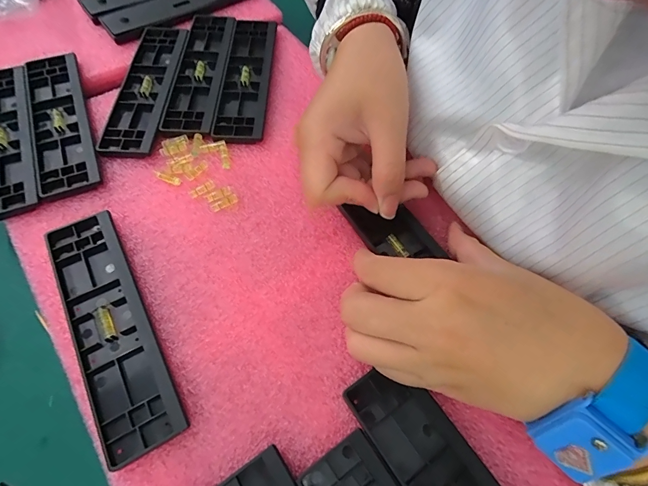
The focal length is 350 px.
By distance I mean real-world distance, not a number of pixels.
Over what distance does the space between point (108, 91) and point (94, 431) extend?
27.7cm

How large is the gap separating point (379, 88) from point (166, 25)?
26.4 cm

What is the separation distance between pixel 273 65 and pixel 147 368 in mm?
285

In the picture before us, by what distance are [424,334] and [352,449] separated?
78 mm

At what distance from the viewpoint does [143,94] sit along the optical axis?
12.41 inches

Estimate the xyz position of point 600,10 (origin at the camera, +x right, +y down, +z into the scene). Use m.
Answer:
(0.124, -0.104, 0.159)

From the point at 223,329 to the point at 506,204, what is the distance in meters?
0.194

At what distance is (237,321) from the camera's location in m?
0.228

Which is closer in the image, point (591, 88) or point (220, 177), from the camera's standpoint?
point (591, 88)

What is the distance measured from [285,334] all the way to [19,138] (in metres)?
0.264

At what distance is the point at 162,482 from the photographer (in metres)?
0.187

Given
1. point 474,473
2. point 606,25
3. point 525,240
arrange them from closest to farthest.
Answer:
1. point 606,25
2. point 474,473
3. point 525,240

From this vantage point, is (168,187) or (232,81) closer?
(168,187)

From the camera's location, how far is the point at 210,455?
19.4cm

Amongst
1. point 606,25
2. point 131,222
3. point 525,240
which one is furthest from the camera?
point 131,222

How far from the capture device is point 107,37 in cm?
35.7

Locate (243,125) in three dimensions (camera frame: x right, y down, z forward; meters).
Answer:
(-0.068, -0.099, 0.299)

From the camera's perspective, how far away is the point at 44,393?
0.727ft

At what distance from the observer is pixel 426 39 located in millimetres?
246

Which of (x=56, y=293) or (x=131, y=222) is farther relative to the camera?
(x=131, y=222)

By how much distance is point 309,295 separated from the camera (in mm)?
238

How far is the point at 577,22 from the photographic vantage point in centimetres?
16.1

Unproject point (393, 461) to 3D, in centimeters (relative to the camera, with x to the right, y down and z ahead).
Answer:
(3.7, 11.7, 19.0)
